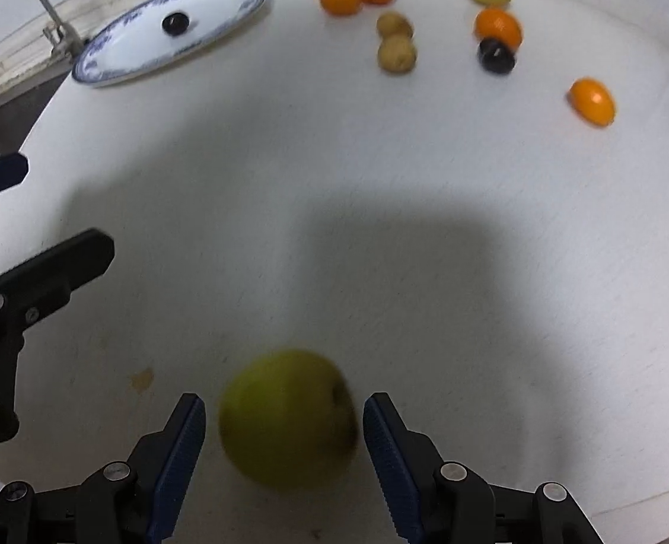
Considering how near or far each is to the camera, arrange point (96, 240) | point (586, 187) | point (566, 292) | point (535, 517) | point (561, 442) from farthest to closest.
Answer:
point (586, 187) → point (566, 292) → point (561, 442) → point (96, 240) → point (535, 517)

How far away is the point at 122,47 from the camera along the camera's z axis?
28.8cm

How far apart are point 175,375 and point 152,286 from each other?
1.94 inches

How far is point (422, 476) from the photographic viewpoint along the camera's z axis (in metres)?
0.075

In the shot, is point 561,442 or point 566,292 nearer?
point 561,442

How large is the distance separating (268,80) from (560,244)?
210 mm

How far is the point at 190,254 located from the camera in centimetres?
17.5

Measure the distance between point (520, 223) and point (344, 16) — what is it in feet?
0.776

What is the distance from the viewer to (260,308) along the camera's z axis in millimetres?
160

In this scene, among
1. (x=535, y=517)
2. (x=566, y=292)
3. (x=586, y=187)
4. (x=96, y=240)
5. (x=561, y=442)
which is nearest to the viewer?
(x=535, y=517)

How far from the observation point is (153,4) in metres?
0.324

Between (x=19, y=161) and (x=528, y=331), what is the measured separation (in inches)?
10.01

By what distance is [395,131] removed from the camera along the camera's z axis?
200 mm

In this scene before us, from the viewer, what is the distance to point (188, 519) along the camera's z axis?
0.399ft

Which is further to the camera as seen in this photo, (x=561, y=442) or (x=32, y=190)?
(x=32, y=190)

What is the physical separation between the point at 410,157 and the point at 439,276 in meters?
0.070

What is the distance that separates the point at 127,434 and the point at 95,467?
0.028 metres

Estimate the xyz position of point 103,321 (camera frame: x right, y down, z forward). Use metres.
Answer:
(-0.120, 0.025, 0.162)

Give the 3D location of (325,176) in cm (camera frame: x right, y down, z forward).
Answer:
(-0.4, -5.0, 18.9)

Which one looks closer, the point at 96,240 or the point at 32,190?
the point at 96,240

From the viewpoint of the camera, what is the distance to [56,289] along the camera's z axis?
8.6 centimetres

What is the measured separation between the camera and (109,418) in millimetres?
141

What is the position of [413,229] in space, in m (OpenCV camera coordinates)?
(0.038, -0.020, 0.173)
